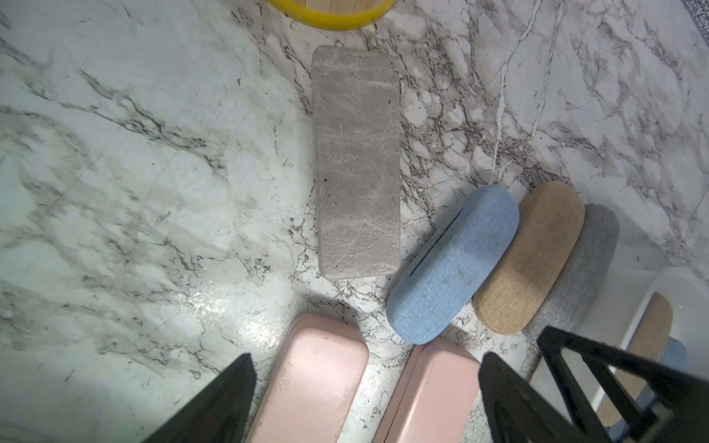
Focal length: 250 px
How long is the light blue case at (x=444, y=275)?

0.154 metres

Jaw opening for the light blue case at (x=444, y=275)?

0.060 metres

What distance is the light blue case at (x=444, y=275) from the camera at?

0.208 metres

